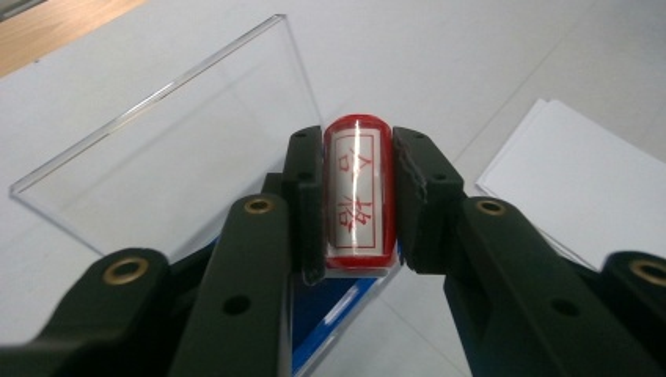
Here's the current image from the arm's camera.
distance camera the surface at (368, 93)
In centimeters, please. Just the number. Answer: 26.3
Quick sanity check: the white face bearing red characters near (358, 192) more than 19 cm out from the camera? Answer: no
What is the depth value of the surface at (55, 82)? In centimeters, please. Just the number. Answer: 26.2
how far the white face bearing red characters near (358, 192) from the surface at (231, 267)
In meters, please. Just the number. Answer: 0.050
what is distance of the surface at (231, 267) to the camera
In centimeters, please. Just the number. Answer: 6.1
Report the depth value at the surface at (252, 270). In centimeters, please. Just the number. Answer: 6.0
